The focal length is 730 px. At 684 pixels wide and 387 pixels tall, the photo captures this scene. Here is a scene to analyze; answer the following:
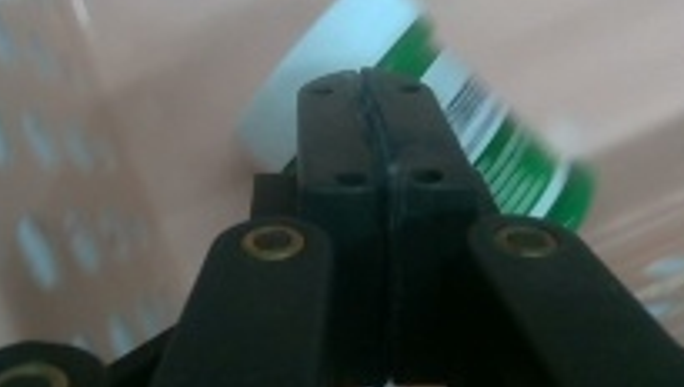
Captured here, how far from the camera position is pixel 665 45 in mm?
160

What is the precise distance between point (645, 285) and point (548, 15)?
6.1cm

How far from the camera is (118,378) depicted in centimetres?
6.6

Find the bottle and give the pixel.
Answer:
(512,141)

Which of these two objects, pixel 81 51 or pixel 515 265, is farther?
pixel 81 51

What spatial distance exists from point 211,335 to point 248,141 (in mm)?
87

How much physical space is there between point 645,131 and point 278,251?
111mm

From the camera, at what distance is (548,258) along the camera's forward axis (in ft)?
0.25

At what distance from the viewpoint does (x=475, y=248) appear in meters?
0.08

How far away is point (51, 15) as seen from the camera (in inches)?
5.50

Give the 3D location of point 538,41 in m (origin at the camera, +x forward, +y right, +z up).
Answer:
(0.158, 0.042, 0.033)

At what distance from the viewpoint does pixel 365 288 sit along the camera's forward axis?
0.289 ft

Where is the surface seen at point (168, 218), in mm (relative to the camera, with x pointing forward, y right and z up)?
(151, -36, -5)

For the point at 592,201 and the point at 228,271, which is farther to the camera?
the point at 592,201

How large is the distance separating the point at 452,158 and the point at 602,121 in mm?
79

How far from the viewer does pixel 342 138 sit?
0.10 m

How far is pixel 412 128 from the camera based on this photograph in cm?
10.0
